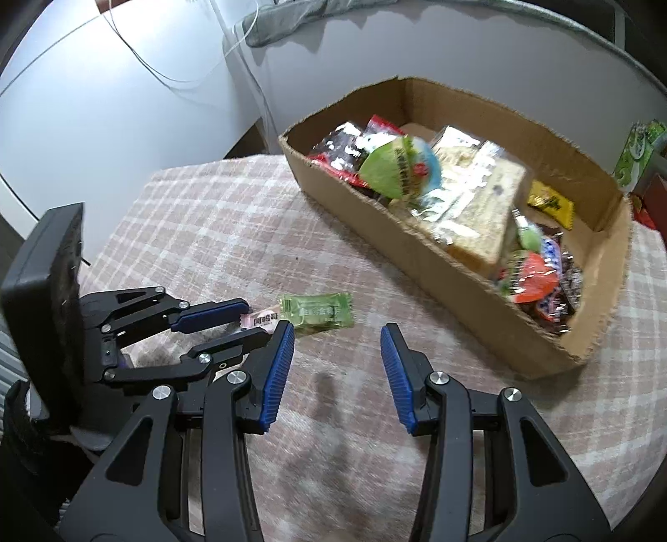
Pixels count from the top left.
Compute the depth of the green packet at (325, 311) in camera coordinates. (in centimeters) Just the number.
17.1
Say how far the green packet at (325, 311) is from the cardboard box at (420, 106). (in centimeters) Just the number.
23.7
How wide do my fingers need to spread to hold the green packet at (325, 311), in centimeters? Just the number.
2.2
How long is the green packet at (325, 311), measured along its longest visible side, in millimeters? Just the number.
51
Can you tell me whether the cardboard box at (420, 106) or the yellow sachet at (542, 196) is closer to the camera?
yellow sachet
